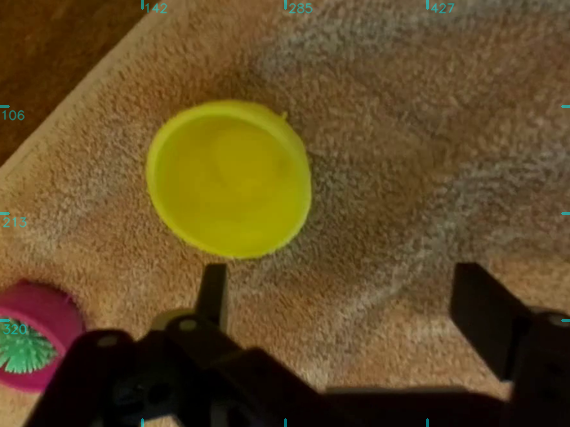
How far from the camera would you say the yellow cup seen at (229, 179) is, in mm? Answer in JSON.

{"result_mm": 195}

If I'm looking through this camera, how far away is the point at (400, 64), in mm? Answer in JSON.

{"result_mm": 173}

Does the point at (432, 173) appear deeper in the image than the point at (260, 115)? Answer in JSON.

{"result": true}

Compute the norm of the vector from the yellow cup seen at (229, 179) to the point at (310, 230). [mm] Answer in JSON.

{"result_mm": 44}

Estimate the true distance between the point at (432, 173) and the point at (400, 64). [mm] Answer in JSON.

{"result_mm": 45}

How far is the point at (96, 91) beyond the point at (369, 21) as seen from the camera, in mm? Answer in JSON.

{"result_mm": 28}

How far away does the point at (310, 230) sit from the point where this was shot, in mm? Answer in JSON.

{"result_mm": 212}

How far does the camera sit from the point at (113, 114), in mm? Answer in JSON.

{"result_mm": 197}

